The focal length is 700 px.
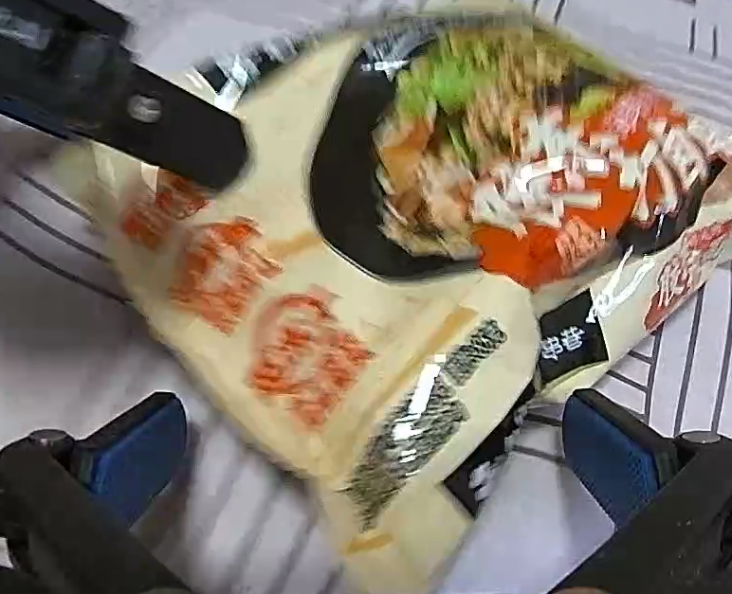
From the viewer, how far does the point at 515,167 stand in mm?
163

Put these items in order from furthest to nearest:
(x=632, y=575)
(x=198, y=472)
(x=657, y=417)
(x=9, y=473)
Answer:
(x=657, y=417)
(x=198, y=472)
(x=9, y=473)
(x=632, y=575)

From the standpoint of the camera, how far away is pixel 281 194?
0.165 meters

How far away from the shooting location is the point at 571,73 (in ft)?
0.594

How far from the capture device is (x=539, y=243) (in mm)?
153

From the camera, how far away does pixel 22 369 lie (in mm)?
168

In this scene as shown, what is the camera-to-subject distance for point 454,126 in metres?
0.171

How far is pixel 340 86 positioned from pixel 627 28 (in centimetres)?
17.2

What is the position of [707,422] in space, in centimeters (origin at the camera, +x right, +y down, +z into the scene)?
(9.6, 3.7, 18.2)

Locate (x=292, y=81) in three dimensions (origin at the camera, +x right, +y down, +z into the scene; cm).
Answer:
(-2.0, -5.6, 18.0)

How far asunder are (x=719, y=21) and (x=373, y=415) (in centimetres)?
28.2

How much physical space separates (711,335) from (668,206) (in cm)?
5.9

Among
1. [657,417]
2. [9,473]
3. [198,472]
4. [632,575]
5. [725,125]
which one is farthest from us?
[725,125]

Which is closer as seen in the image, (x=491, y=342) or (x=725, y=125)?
(x=491, y=342)

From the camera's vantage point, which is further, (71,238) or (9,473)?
(71,238)

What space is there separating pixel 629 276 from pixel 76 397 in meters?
0.136

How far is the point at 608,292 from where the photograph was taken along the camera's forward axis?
6.06 inches

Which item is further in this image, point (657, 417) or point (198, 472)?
point (657, 417)

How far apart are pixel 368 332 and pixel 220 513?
5.7 centimetres

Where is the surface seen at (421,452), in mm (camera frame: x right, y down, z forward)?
(10, 30, 132)

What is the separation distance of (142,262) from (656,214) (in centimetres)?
12.3

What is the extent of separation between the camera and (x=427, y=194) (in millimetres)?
161

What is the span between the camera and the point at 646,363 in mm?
191
